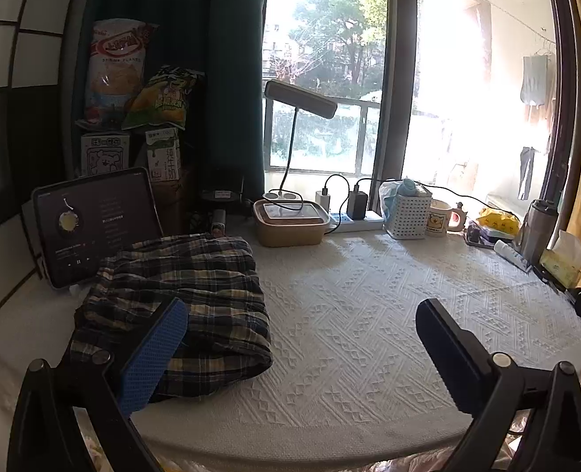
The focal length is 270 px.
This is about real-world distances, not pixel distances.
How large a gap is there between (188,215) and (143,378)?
0.517 m

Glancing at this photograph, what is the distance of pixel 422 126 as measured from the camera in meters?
1.955

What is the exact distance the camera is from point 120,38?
0.422 metres

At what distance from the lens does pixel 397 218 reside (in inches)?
24.68

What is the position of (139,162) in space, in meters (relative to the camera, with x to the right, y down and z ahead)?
(-0.317, -0.149, 0.488)

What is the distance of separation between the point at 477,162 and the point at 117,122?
251.0 centimetres

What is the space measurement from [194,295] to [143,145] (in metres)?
0.378

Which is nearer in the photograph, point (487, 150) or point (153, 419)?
point (153, 419)

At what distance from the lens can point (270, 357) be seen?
273 millimetres

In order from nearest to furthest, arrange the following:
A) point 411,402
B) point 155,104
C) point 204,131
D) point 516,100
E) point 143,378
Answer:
point 143,378
point 411,402
point 155,104
point 204,131
point 516,100

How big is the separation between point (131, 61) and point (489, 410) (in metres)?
0.750

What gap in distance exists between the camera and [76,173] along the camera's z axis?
467 millimetres

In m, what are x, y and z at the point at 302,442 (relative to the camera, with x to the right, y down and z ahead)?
(0.009, 0.212, 0.218)

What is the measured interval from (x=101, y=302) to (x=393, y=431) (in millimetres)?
365

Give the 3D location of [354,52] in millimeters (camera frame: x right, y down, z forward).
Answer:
(184, -533, 642)

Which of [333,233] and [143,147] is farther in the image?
[333,233]

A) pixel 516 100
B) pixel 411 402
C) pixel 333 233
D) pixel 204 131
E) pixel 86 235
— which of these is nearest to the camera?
pixel 411 402

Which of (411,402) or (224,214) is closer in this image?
(411,402)

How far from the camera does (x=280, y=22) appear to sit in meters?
0.606

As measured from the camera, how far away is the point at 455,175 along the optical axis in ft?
6.702

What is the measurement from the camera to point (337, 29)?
610 millimetres

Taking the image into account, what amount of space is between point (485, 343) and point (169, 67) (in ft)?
2.839

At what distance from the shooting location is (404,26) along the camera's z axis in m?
0.526
